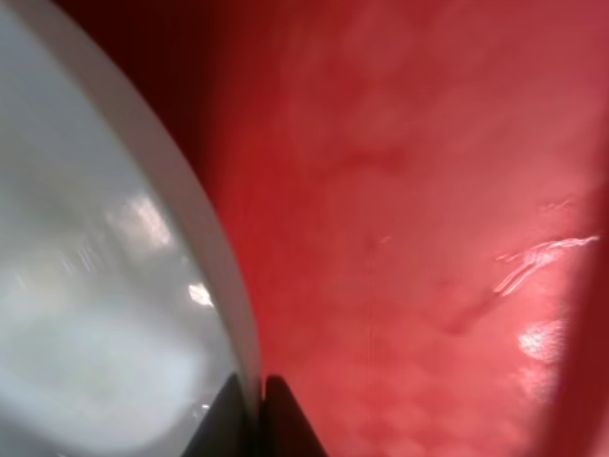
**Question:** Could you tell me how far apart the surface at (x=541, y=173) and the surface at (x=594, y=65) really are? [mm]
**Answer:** 23 mm

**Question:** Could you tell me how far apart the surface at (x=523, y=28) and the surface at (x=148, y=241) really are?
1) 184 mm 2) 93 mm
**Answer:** 2

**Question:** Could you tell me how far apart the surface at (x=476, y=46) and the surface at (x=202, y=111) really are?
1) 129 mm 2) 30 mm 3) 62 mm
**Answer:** 3

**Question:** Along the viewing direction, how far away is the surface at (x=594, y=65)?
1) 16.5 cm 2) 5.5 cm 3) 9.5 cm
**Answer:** 3

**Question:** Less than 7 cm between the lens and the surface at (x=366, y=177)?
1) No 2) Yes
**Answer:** 1

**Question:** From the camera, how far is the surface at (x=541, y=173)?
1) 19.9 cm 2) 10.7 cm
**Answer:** 2

